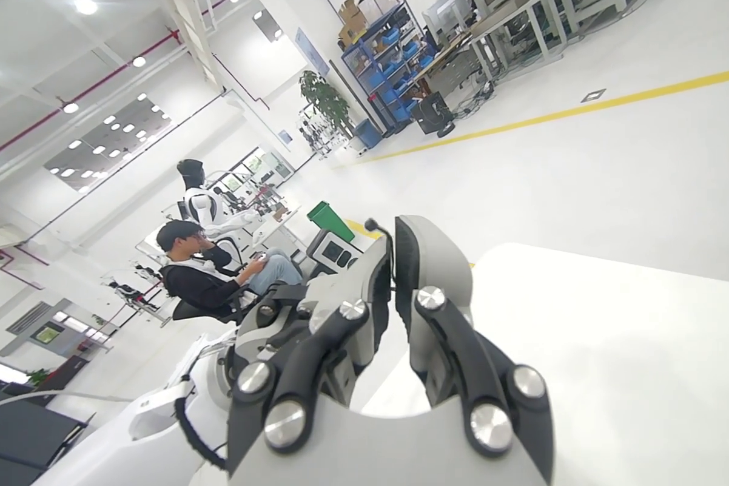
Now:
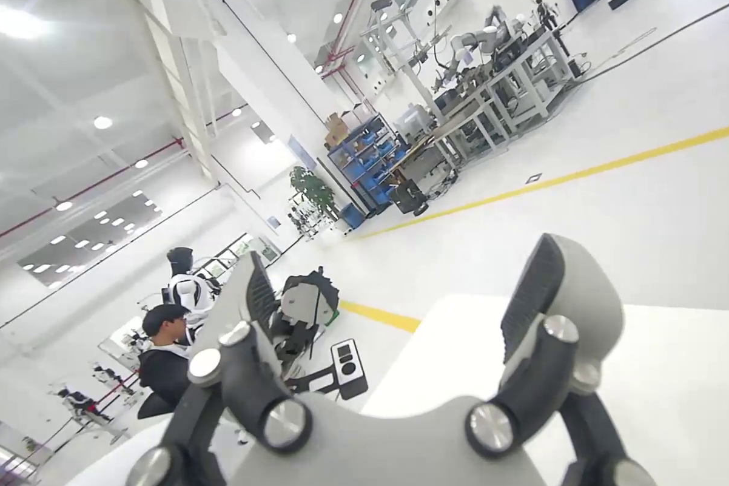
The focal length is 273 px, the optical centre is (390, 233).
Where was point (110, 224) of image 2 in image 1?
[121, 130]
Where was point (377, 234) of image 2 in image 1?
[395, 156]
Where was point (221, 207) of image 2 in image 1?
[230, 117]
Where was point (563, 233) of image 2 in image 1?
[621, 167]
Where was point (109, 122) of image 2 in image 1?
[94, 6]
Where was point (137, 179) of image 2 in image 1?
[138, 80]
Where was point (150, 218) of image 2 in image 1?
[159, 126]
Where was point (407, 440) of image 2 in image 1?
on the gripper
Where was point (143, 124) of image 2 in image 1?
[132, 10]
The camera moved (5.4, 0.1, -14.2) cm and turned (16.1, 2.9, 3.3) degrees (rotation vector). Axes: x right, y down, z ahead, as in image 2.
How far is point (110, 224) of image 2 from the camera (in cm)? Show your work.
Match in image 1: (121, 130)
Lens distortion: small
With the camera's turn undone = (121, 130) rotated by (-16.1, -2.9, -3.3) degrees = (106, 224)
Parallax in x = 106 - 110 = -4 px, too small to triangulate
Estimated depth: about 568.6 cm
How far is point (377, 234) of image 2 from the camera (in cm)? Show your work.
Match in image 1: (395, 156)
Lens distortion: small
With the camera's turn undone = (395, 156) rotated by (-16.1, -2.9, -3.3) degrees = (379, 235)
Parallax in x = 379 - 377 = 2 px, too small to triangulate
Estimated depth: about 441.0 cm
